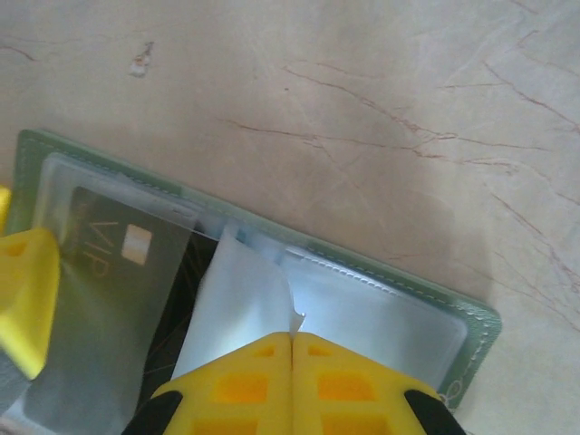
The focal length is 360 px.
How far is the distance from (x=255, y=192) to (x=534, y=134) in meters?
0.076

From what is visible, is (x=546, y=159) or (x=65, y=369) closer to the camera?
(x=546, y=159)

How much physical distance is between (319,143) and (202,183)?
0.038 meters

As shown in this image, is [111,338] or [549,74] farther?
[111,338]

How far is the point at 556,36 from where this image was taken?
0.276 ft

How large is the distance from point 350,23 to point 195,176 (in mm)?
61

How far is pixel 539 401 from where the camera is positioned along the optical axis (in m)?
0.104

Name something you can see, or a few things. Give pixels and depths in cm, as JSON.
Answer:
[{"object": "card holder", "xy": [471, 331], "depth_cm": 10.3}]

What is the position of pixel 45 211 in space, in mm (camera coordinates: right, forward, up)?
(-82, 120, 2)

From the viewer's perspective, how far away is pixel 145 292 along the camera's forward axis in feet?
0.379

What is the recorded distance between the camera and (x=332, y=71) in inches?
3.76

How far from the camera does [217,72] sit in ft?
0.333

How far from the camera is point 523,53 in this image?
0.282 ft

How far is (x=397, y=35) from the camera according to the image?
0.091 meters

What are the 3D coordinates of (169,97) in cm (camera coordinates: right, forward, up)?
(-3.5, 10.6, 3.6)

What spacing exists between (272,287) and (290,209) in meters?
0.024

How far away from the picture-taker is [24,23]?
0.110 meters
